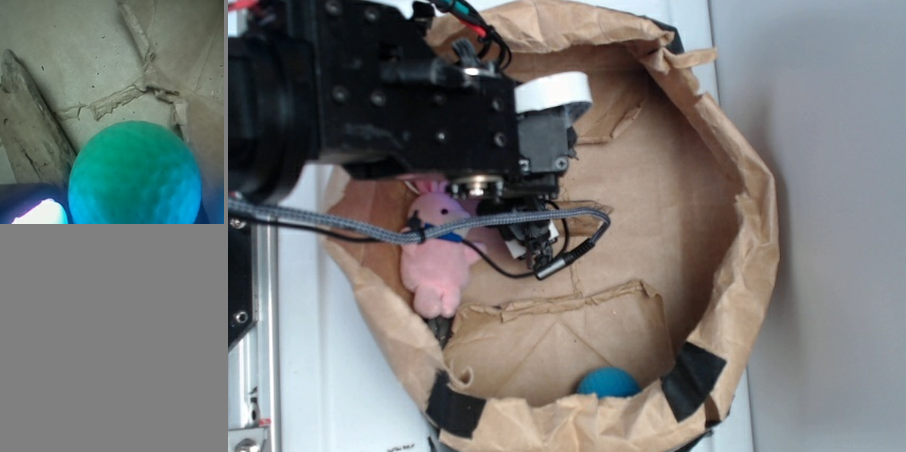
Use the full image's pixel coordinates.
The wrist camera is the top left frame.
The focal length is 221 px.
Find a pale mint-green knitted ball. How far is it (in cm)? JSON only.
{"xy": [131, 190], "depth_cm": 5.3}
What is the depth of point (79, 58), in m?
0.088
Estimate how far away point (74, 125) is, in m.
0.085
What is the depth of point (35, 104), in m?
0.072
